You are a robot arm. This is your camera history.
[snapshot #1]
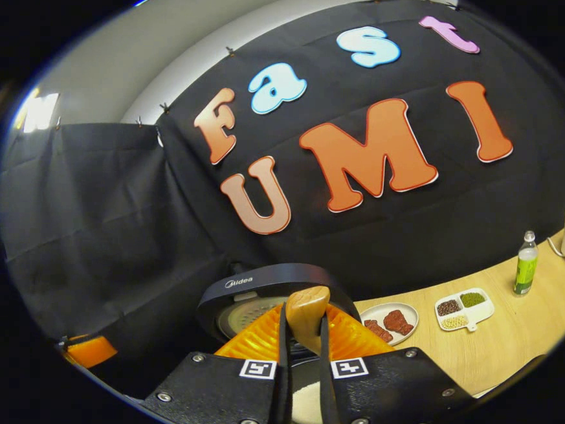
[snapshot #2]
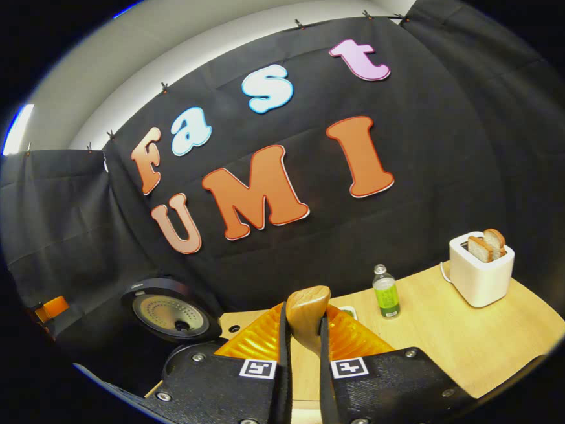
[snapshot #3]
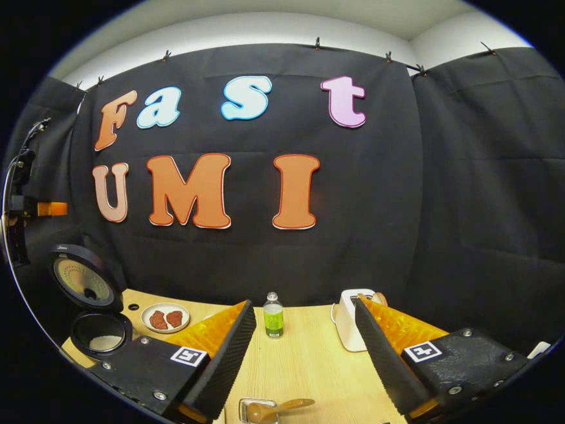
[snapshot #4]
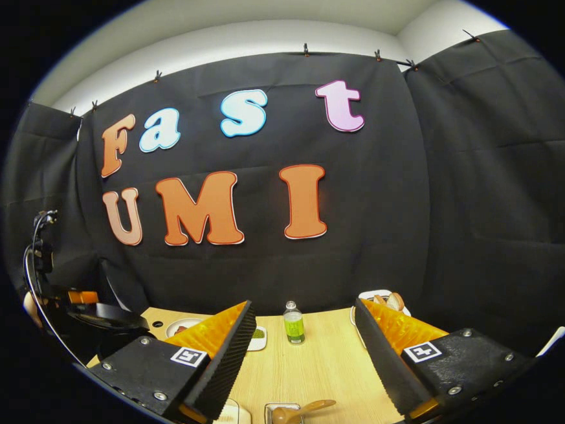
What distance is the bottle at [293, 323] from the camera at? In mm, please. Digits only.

567

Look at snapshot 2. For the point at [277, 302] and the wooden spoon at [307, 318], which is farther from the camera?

point at [277, 302]

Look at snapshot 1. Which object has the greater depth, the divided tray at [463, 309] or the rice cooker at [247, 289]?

divided tray

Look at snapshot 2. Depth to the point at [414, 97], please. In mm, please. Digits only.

540

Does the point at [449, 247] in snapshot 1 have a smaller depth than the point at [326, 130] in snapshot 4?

Yes

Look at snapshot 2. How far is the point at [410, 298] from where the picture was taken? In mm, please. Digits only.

520

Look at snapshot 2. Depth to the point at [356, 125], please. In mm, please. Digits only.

632

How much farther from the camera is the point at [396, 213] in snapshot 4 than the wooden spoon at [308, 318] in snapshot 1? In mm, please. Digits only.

670

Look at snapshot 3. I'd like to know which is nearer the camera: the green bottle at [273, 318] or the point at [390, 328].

point at [390, 328]

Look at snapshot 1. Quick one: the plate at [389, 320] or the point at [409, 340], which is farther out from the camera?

plate at [389, 320]

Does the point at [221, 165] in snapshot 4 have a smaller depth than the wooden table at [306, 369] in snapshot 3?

No

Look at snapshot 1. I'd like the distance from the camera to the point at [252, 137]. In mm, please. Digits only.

744

